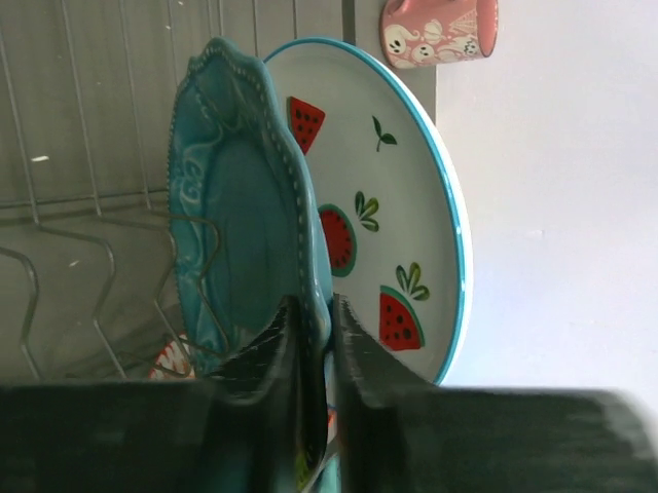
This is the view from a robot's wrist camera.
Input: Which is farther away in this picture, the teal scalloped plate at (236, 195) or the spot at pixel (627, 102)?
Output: spot at pixel (627, 102)
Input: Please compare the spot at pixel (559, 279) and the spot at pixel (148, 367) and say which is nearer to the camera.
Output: spot at pixel (148, 367)
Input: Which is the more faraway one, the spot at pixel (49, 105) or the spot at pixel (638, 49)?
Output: spot at pixel (638, 49)
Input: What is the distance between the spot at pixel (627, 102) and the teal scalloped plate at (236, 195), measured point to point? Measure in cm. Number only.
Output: 57.7
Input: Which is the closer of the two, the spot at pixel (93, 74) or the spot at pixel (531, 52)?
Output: spot at pixel (93, 74)
